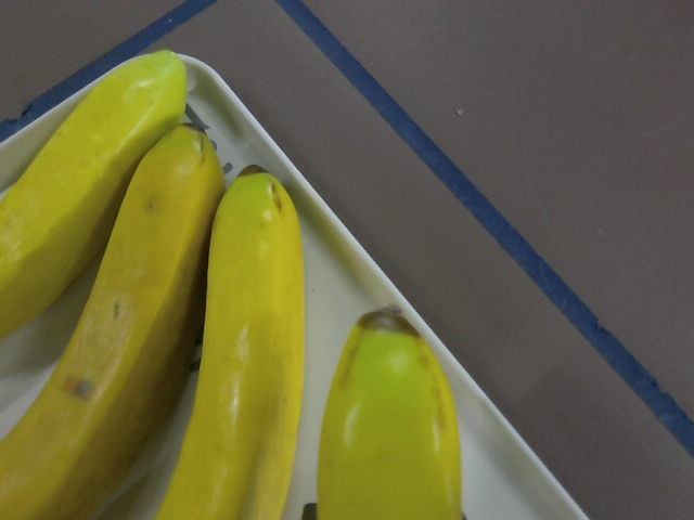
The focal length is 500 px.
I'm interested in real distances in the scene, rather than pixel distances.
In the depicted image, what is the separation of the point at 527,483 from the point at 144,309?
0.481ft

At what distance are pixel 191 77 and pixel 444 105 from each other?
0.113 meters

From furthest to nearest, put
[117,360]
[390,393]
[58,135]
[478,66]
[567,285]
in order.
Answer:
[478,66] → [567,285] → [58,135] → [117,360] → [390,393]

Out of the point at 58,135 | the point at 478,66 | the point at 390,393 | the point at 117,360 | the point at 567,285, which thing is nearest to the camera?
the point at 390,393

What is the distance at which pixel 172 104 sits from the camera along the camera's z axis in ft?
0.631

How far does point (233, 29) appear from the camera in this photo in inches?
9.34

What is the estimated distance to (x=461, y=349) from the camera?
199 millimetres

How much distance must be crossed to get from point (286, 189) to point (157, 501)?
12.7 centimetres

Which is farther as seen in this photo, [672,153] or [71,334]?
[672,153]

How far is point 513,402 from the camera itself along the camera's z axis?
0.193 meters

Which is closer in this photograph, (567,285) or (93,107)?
(93,107)

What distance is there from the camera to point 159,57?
0.193 meters

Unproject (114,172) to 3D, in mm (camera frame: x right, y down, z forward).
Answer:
(-83, -32, 181)

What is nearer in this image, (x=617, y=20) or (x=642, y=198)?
(x=642, y=198)

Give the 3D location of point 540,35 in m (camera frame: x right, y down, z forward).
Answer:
(0.090, -0.106, 0.235)

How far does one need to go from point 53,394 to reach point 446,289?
0.142m

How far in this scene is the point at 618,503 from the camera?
0.604 ft

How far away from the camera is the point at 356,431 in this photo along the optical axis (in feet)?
0.434

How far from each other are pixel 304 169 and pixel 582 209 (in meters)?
0.120

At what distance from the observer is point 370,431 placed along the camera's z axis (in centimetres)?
13.1

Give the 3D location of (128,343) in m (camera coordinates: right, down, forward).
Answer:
(-0.068, 0.025, 0.157)

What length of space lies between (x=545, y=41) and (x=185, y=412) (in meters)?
0.224

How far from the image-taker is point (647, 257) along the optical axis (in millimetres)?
208
